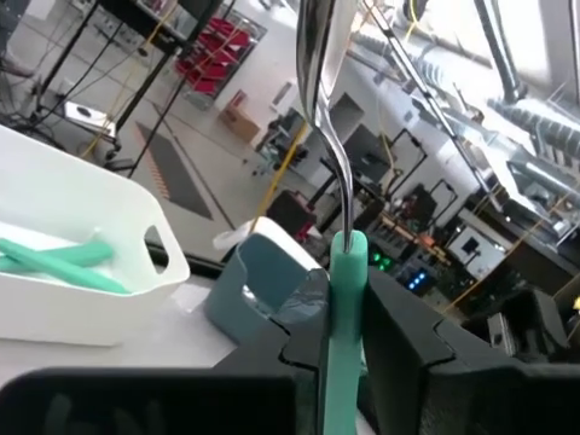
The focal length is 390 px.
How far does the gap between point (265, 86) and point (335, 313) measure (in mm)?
5668

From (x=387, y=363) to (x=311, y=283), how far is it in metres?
0.03

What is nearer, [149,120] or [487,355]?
[487,355]

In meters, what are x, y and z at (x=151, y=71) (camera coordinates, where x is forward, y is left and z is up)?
(2.842, 0.997, 1.050)

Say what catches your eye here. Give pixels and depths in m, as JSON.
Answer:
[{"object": "mint-green handle", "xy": [346, 272], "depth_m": 0.091}]

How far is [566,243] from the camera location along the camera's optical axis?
4190mm

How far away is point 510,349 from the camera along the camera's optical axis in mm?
199

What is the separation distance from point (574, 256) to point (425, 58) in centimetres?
280.0

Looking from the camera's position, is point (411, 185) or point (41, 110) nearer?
point (41, 110)

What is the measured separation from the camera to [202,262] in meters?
0.51

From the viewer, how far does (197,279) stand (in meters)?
0.50

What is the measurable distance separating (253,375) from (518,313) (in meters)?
0.21

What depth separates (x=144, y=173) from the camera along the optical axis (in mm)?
2976

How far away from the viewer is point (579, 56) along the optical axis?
3.15 metres

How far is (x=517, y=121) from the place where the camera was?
4168mm

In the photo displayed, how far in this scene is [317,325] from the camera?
0.232 feet

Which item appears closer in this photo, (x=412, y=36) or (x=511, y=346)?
(x=511, y=346)

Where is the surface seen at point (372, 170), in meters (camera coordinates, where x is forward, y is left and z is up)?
(4.292, -0.910, 0.511)
